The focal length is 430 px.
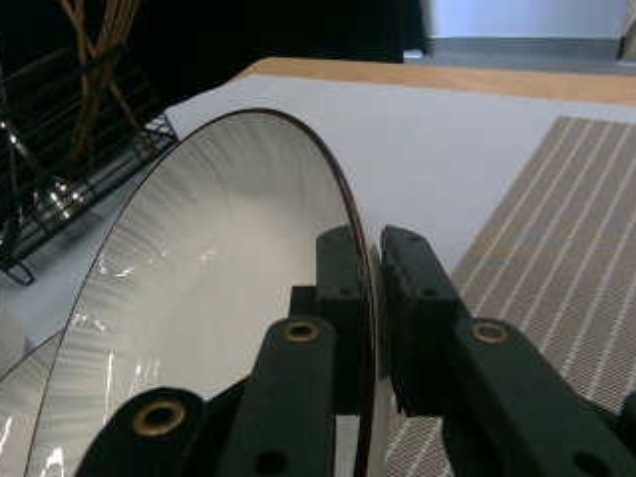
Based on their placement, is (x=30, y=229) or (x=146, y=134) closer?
(x=30, y=229)

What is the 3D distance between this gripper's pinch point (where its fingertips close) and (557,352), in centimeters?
15.3

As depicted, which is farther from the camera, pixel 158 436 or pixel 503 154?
pixel 503 154

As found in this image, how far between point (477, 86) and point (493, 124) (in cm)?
9.8

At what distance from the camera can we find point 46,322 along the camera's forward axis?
347 mm

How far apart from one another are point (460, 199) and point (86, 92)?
347 mm

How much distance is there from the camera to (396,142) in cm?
38.0

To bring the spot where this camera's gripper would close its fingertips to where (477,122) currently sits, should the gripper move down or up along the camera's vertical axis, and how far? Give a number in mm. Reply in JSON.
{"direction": "up", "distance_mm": 108}

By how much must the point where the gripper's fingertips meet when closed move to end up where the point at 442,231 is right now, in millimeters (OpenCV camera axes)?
(72, -13, 178)

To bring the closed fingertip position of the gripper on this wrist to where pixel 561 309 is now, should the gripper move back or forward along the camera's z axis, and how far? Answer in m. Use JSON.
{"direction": "forward", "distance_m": 0.114}

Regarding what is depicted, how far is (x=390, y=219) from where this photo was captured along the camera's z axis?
314 millimetres

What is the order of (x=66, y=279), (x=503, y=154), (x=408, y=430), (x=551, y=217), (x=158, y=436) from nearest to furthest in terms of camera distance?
(x=158, y=436) < (x=408, y=430) < (x=551, y=217) < (x=503, y=154) < (x=66, y=279)

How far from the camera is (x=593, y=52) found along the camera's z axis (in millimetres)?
1484

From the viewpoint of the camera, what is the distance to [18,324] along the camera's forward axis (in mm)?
300

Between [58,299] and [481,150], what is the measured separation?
36.8 centimetres

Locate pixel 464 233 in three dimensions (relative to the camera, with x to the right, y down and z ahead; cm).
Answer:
(9.7, -0.3, 28.4)

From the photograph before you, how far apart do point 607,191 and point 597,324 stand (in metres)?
0.104

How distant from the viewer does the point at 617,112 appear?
1.058 ft

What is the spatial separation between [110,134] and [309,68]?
0.275m

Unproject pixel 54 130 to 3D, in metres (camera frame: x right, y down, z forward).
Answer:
(-0.249, -0.103, 0.412)

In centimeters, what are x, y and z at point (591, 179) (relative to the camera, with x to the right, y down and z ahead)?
(18.4, -3.9, 28.3)

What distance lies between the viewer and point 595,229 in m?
0.254

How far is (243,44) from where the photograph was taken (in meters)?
1.411

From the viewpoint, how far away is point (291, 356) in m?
0.066

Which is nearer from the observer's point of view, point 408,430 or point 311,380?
point 311,380

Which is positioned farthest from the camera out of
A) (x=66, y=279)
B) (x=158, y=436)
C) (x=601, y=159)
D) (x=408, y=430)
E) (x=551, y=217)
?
(x=66, y=279)

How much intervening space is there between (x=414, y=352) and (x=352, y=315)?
0.013m
